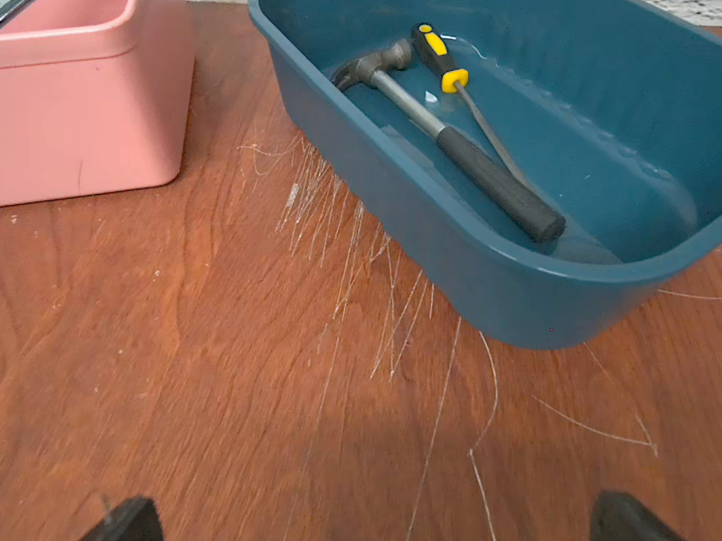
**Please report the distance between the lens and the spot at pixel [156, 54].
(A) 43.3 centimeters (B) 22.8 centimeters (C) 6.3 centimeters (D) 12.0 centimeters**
B

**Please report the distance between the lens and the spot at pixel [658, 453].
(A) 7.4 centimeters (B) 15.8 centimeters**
B

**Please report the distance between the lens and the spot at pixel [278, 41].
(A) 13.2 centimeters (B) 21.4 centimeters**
B

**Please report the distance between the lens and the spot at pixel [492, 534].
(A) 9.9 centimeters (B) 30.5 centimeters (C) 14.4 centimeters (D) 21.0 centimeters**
C

